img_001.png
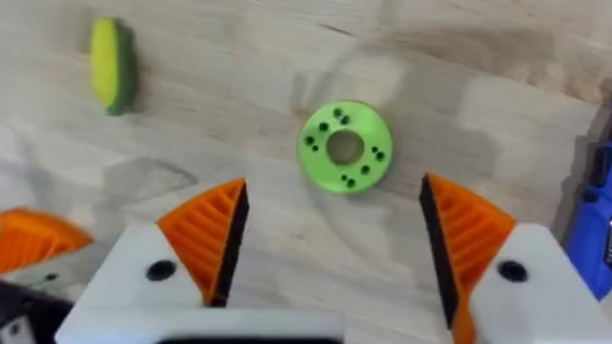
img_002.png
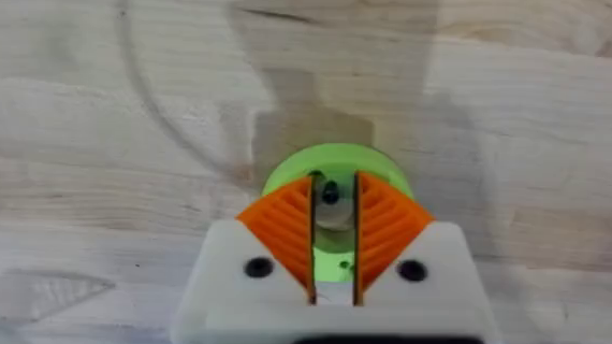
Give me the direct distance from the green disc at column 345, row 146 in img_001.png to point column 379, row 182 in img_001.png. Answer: Approximately 5.0cm
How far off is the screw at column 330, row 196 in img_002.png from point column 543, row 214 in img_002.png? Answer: Approximately 13.5cm
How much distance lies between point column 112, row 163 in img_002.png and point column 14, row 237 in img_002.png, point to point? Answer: Approximately 9.0cm
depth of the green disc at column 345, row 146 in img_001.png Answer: Approximately 39.1cm
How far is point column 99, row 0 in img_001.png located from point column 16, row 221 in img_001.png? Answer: Approximately 24.6cm
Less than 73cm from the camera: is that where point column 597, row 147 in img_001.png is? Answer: Yes
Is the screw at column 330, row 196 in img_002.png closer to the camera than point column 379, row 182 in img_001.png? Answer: Yes
